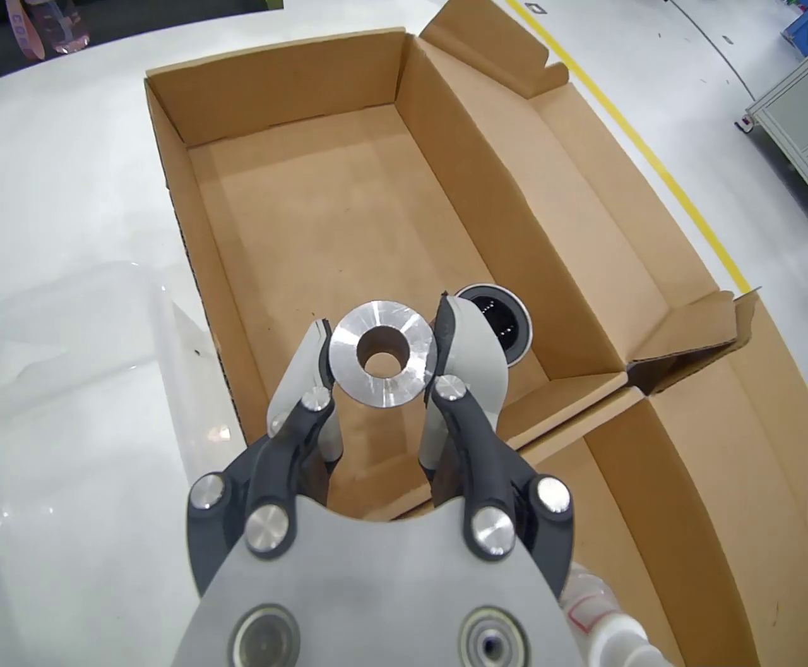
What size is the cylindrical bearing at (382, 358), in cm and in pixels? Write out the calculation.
Actual span ≈ 3.9 cm
Edges: (382, 300), (382, 407)
Span in pixels = 407 - 300 = 107 px
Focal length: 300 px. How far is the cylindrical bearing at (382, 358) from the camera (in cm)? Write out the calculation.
Depth = focal length × actual span / span in pixels = 300 × 3.9 / 107 = 10.9 cm
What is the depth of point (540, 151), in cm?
27.6
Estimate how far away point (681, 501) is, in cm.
17.1
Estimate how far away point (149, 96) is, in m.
0.19
